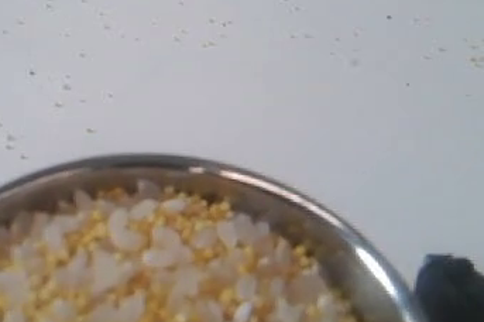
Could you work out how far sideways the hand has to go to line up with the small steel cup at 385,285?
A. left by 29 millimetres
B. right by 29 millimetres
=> B. right by 29 millimetres
